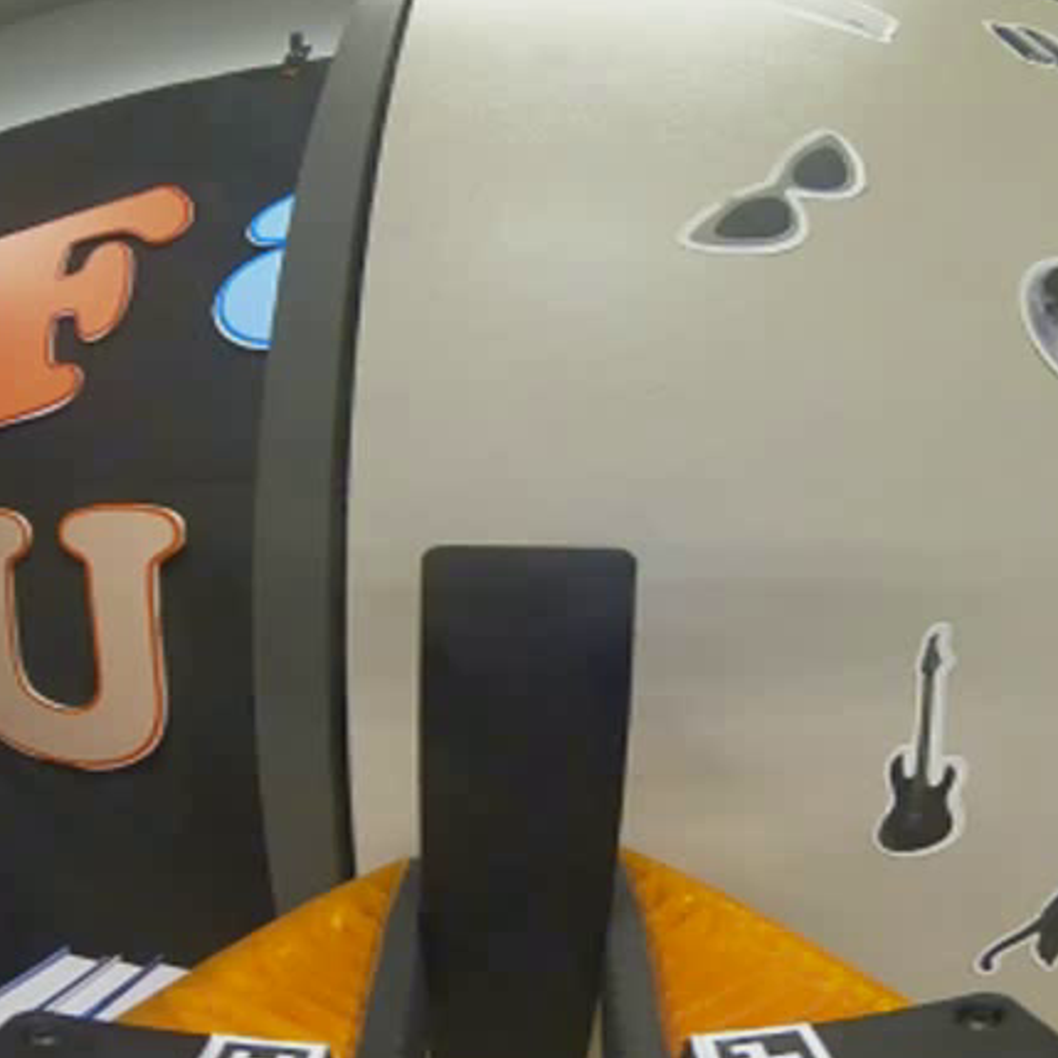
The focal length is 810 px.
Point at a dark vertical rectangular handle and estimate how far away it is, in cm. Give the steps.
Location: (526, 602)
Endpoints: (419, 816), (619, 821)
Size in the image = sqrt((619 - 419)^2 + (821 - 816)^2) = 200 px
Real size: about 3.1 cm
Distance from the camera = focal length * real size / size in the image = 810 * 3.1 / 200 = 12.6 cm
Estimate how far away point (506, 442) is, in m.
0.157
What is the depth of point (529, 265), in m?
0.158
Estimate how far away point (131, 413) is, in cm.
64.4
